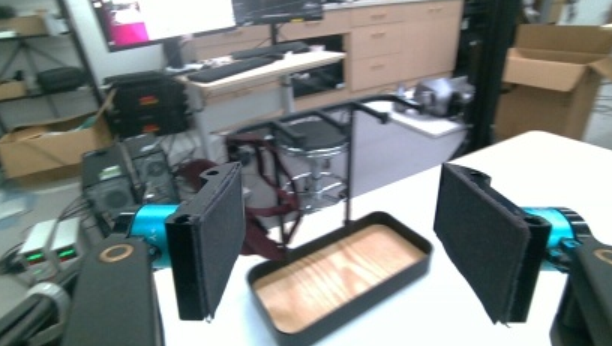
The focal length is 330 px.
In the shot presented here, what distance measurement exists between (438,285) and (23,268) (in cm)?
176.4

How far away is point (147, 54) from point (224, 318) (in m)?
2.797

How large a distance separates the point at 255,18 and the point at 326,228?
61.30 inches

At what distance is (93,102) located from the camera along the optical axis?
249.8 centimetres

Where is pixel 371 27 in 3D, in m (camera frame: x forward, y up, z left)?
(2.860, 1.288, -0.577)

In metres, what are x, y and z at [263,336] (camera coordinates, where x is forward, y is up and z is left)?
(0.319, -0.160, 0.042)

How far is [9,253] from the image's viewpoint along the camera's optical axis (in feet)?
4.863

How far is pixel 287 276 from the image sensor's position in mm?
375

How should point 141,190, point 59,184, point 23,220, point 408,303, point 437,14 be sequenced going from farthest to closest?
point 437,14 > point 59,184 > point 23,220 > point 141,190 > point 408,303

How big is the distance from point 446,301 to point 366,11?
114.26 inches

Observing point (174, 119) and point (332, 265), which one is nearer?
point (332, 265)

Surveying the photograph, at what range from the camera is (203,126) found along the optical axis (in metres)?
1.756

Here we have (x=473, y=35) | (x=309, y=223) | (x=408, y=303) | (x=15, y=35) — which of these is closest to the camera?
(x=408, y=303)

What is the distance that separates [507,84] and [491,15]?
31.50 inches

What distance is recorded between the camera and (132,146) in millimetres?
1622

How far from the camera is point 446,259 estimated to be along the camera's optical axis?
0.388m

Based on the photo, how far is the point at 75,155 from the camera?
204.4 centimetres

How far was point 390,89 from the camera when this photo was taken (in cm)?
324.6

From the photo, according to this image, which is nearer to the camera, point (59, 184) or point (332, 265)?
point (332, 265)

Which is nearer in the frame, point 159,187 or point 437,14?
point 159,187

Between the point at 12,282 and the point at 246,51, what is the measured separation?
1529mm

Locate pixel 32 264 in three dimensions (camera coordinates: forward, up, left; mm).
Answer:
(1283, -360, 1076)

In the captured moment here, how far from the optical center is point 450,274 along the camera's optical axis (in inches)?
14.48
